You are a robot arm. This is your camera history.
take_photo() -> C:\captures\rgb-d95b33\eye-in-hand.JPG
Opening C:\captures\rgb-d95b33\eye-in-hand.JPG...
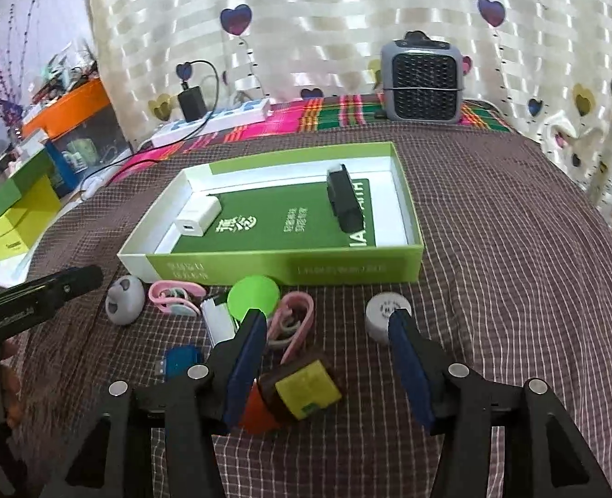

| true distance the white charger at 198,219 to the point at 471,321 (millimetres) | 233 |
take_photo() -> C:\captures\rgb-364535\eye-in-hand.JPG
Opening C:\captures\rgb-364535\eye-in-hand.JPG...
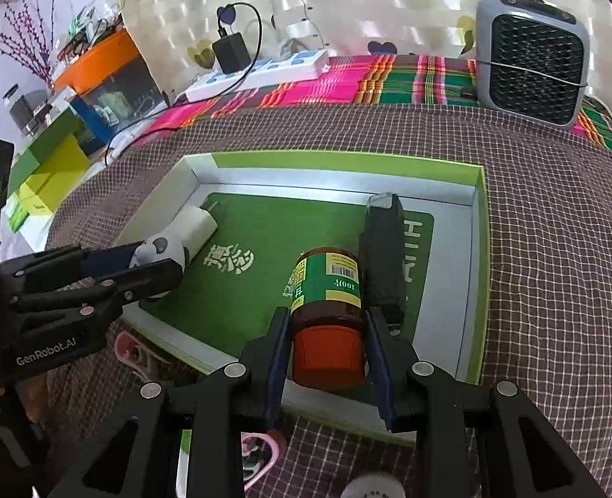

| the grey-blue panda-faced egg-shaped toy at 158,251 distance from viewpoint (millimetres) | 160 |
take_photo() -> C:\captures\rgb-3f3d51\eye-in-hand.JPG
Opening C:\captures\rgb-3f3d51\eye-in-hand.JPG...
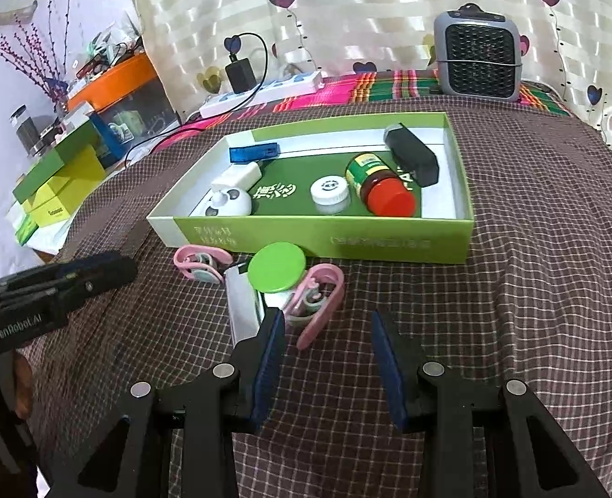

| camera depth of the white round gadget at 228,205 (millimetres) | 217 |
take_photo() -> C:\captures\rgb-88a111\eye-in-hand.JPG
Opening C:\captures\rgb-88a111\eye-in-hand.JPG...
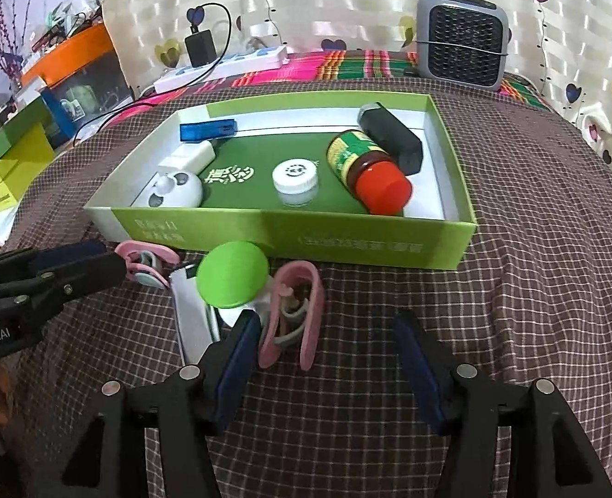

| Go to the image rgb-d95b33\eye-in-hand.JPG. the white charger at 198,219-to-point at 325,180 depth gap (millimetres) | 38 |
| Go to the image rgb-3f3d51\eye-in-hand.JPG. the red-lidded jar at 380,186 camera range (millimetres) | 168 |
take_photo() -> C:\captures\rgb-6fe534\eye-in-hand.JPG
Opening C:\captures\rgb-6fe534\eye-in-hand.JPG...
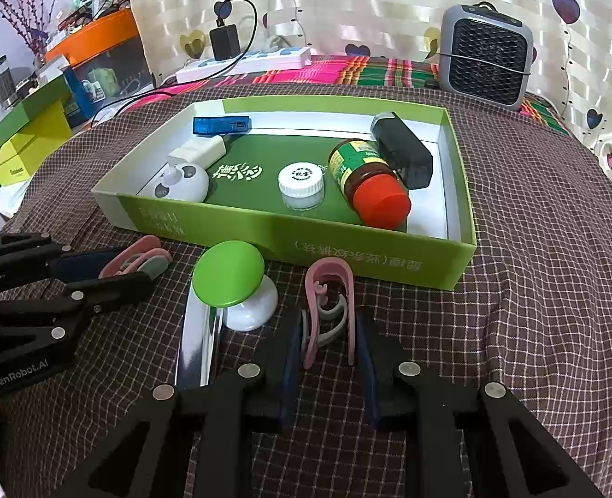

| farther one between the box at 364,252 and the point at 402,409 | box at 364,252 |
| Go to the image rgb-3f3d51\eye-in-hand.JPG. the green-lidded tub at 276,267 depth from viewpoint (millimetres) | 151 |
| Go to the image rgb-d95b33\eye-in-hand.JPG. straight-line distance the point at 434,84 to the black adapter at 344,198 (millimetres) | 245 |
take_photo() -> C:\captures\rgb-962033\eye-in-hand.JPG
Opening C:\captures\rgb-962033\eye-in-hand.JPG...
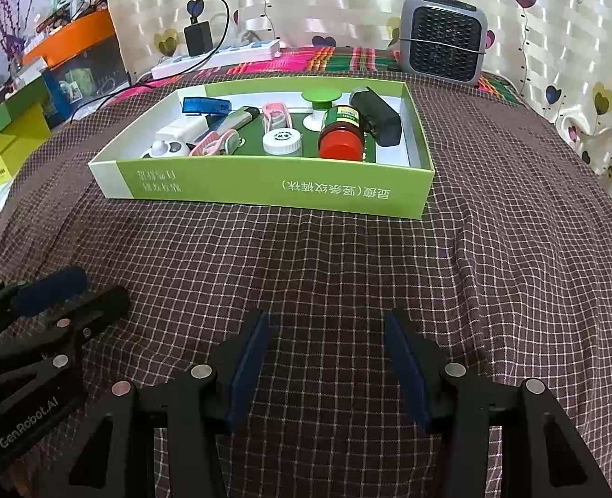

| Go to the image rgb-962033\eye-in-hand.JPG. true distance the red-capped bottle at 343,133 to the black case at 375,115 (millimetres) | 46 |
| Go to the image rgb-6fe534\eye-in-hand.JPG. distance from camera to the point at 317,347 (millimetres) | 118 |
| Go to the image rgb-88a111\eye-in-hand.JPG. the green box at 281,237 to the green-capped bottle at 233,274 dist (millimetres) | 31 |
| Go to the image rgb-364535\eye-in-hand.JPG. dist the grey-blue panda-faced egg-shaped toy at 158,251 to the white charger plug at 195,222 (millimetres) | 38 |
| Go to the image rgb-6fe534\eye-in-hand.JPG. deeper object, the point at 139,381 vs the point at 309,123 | point at 309,123 |
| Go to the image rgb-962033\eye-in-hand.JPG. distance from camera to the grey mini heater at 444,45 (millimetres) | 262 |
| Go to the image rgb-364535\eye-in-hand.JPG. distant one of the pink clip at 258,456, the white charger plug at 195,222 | white charger plug |
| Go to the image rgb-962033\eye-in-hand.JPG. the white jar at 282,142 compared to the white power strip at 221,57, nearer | white jar |
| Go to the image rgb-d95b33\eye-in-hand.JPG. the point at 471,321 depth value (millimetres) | 148 |
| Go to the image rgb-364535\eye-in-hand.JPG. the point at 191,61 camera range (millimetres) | 468 |
